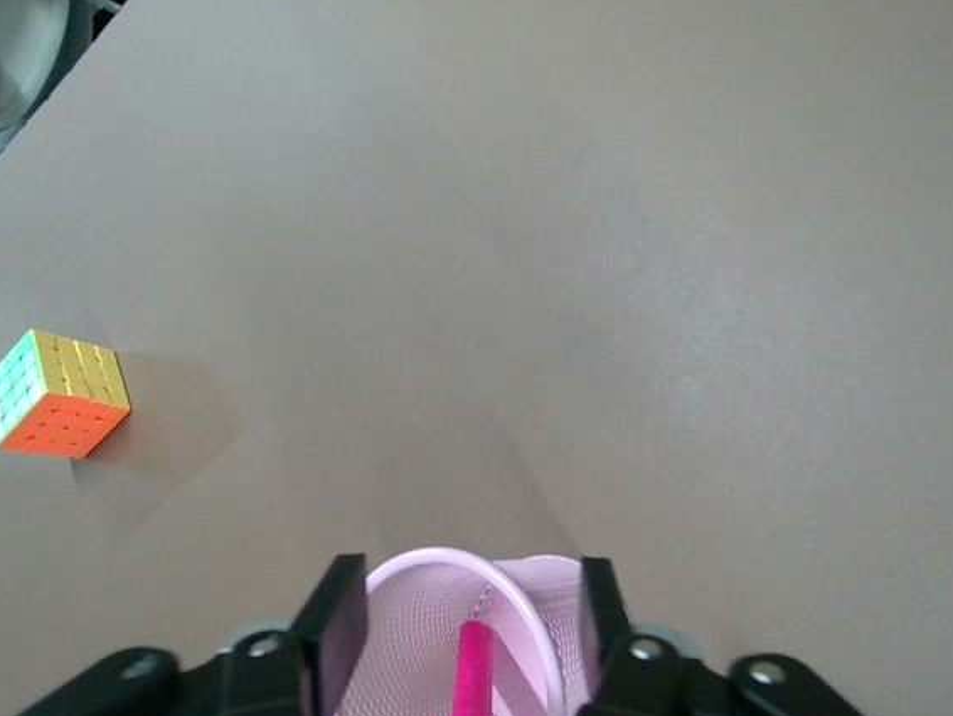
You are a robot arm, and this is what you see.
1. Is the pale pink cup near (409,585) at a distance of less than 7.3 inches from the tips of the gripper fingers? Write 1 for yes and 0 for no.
1
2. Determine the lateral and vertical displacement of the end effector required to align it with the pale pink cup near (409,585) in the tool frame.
1.1 inches left, 1.0 inches down
